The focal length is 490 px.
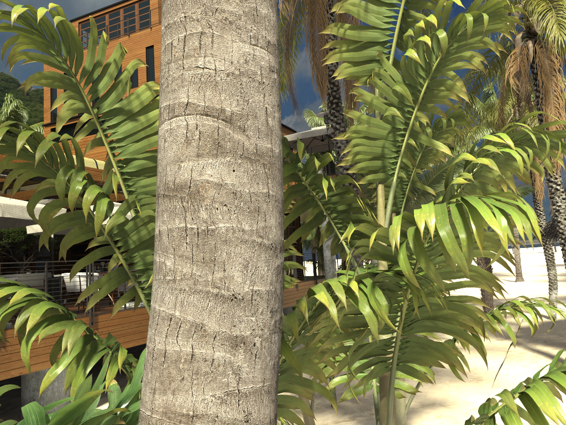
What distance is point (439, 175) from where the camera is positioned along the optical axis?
11.6 m

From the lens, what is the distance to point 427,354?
2.89 m

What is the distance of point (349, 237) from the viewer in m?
2.10

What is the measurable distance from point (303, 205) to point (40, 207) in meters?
6.15

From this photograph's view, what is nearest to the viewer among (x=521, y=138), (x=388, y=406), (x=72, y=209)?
(x=72, y=209)

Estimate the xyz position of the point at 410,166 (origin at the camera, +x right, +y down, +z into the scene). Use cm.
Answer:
(138, -39, 527)

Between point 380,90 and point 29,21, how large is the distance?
2060 millimetres

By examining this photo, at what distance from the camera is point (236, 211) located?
137 cm

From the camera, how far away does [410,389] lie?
3.25 metres

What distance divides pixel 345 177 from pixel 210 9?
5.25ft

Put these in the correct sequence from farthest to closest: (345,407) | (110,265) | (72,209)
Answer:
(345,407) > (110,265) > (72,209)

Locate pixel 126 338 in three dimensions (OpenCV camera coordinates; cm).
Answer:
(-301, 259, 941)

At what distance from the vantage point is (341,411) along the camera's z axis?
26.8 ft

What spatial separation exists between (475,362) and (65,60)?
11.1 metres

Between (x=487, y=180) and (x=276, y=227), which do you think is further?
(x=487, y=180)

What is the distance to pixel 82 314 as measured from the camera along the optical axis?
9147 millimetres

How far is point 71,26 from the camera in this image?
99.7 inches

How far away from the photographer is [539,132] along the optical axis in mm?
3300

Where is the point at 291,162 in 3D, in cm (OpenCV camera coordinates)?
(5, -24, 294)

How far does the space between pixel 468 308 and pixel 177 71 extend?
77.6 inches

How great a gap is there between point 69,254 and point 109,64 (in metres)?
18.5

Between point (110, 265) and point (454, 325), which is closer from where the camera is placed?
point (454, 325)

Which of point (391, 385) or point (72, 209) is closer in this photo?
point (72, 209)
